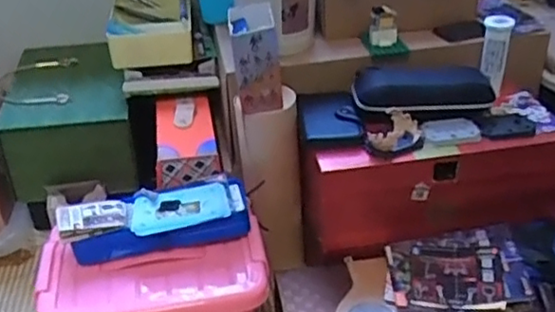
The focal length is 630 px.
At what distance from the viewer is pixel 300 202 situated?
0.83 metres

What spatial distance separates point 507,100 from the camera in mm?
798

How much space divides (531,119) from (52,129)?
62.2cm

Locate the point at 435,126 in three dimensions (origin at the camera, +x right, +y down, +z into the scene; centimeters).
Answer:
(18.4, -3.4, 74.3)

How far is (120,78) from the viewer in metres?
0.95

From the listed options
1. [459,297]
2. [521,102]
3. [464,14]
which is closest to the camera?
[459,297]

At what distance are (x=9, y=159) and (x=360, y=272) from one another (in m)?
0.50

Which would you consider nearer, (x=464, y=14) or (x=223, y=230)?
(x=223, y=230)

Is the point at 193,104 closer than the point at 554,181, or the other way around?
the point at 554,181

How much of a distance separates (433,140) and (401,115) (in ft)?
0.16

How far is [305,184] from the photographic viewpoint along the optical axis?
2.648ft

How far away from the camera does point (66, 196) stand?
89.8 cm

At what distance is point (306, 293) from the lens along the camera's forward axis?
2.410 feet

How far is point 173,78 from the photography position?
0.91m

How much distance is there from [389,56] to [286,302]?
0.33 meters

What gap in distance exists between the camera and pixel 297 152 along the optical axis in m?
0.77

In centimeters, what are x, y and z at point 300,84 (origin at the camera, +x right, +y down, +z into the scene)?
(3.0, -9.5, 84.1)

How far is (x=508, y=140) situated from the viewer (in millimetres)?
728

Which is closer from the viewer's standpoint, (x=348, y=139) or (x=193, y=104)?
(x=348, y=139)

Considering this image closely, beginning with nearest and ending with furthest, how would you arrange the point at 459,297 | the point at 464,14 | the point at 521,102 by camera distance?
the point at 459,297 → the point at 521,102 → the point at 464,14

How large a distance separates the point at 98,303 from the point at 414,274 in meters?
0.36

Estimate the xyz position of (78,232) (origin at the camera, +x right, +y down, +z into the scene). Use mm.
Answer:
(-231, 89, 722)

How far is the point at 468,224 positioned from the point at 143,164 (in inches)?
17.92
